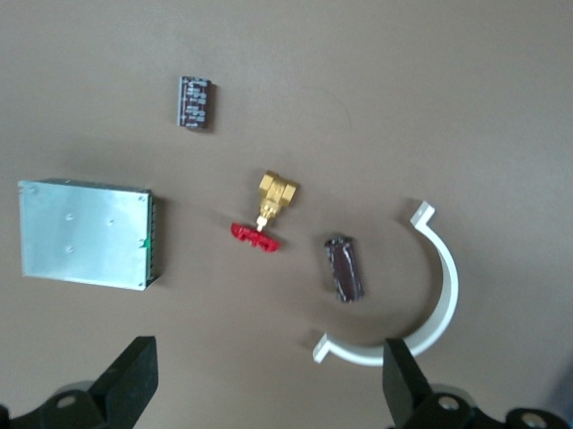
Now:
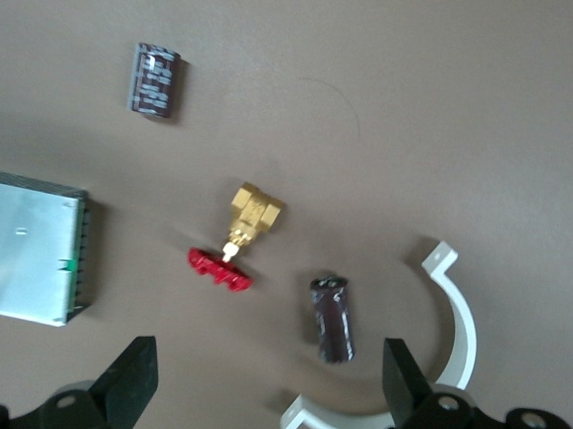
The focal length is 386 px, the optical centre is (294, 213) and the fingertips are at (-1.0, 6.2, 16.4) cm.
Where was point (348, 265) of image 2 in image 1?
[352, 226]
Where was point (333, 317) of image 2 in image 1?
[343, 265]
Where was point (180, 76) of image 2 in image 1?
[212, 97]
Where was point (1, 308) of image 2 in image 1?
[99, 279]
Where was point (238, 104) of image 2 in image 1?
[257, 112]
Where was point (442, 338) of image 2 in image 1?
[433, 277]
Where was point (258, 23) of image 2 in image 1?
[266, 50]
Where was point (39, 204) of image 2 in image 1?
[121, 200]
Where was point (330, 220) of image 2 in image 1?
[335, 193]
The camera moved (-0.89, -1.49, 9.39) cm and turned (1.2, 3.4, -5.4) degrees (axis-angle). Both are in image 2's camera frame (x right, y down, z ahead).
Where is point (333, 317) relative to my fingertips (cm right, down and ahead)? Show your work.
Match in image 1: (343, 265)
Lens distortion: small
With the camera's turn undone = (343, 265) rotated by (-1.2, -3.4, 5.4) degrees = (315, 276)
Shift in y = 276 - 317 = -41 px
Pixels from centre = 276 - 213 = 63 px
Depth = (focal length × move down - pixels from centre × move ahead) / shift = (386 × (-1.49) - 63 × 9.39) / (-41) = (-575.14 - 591.57) / (-41) = -1166.71 / (-41) = 28.5 cm
Right of the camera = (x - centre x) × depth / focal length = (333 - 294) × 28.5 / 386 = 2.9 cm
Down from the camera = (y - centre y) × depth / focal length = (317 - 213) × 28.5 / 386 = 7.7 cm
Offset = (right, down, depth) - fingertips = (2.9, 7.7, 28.5) - (-1.0, 6.2, 16.4) = (3.9, 1.5, 12.1) cm
Would closing now pinch that exact spot? no
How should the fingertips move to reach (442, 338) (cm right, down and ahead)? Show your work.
Match in image 1: (433, 277)
Lens distortion: small
With the camera's turn undone = (433, 277) rotated by (-1.2, -3.4, 5.4) degrees = (401, 296)
Shift in y = 296 - 338 = -42 px
Pixels from centre = 296 - 213 = 83 px
Depth = (focal length × move down - pixels from centre × move ahead) / shift = (386 × (-1.49) - 83 × 9.39) / (-42) = (-575.14 - 779.37) / (-42) = -1354.51 / (-42) = 32.3 cm
Right of the camera = (x - centre x) × depth / focal length = (442 - 294) × 32.3 / 386 = 12.4 cm
Down from the camera = (y - centre y) × depth / focal length = (338 - 213) × 32.3 / 386 = 10.5 cm
Offset = (right, down, depth) - fingertips = (12.4, 10.5, 32.3) - (-1.0, 6.2, 16.4) = (13.4, 4.3, 15.9) cm
Would closing now pinch that exact spot? no
